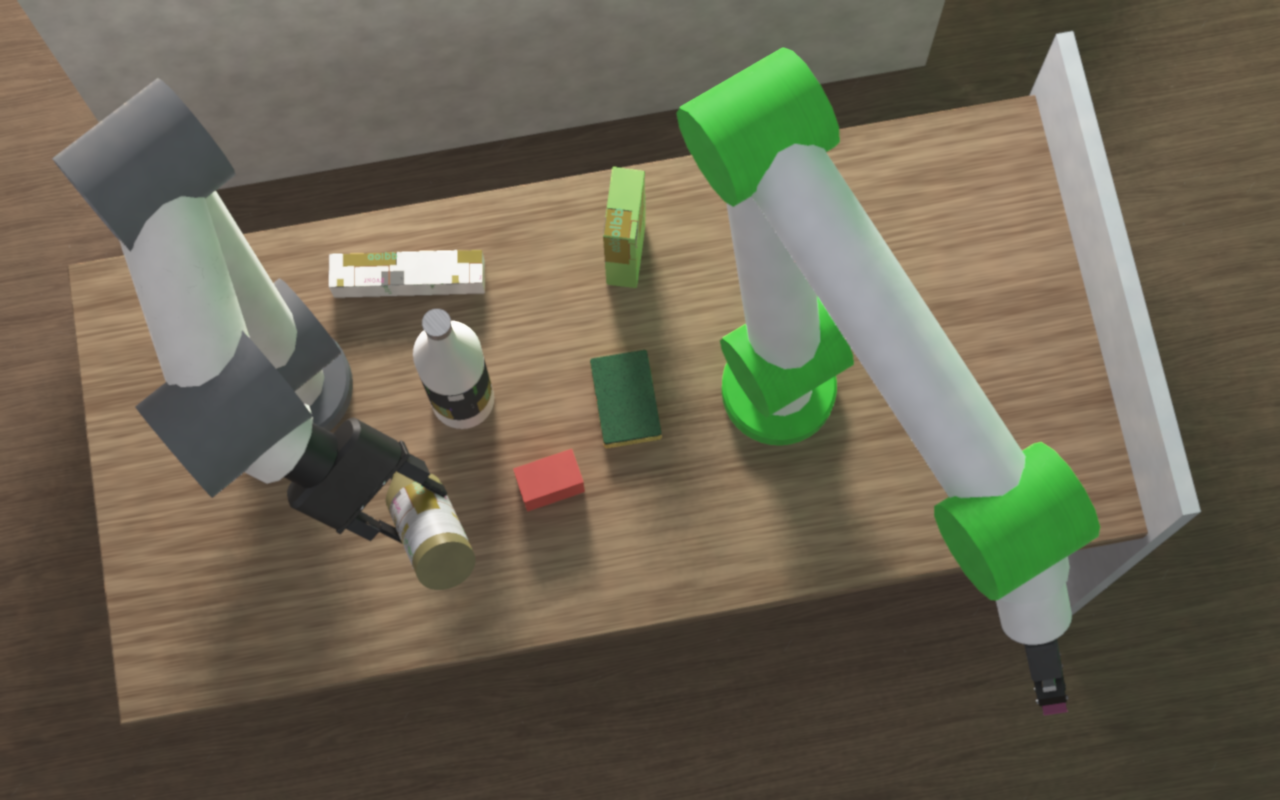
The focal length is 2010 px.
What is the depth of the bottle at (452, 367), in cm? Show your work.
Actual span ≈ 7.3 cm
Opposite edges: (420, 378), (483, 358)
Apparent span = √((483 - 420)² + (378 - 358)²) = 66 px
Distance = focal length · actual span / apparent span = 2010 · 7.3 / 66 = 222.3 cm
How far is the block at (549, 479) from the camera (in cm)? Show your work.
Actual span ≈ 7.2 cm
Opposite edges: (520, 490), (578, 470)
Apparent span = √((578 - 520)² + (490 - 470)²) = 61 px
Distance = focal length · actual span / apparent span = 2010 · 7.2 / 61 = 237.2 cm
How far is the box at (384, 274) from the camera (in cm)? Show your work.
Actual span ≈ 18.6 cm
Opposite edges: (329, 276), (484, 271)
Apparent span = √((484 - 329)² + (276 - 271)²) = 155 px
Distance = focal length · actual span / apparent span = 2010 · 18.6 / 155 = 241.2 cm
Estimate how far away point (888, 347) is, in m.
1.819
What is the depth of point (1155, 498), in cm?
230.8
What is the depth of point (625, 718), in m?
2.944
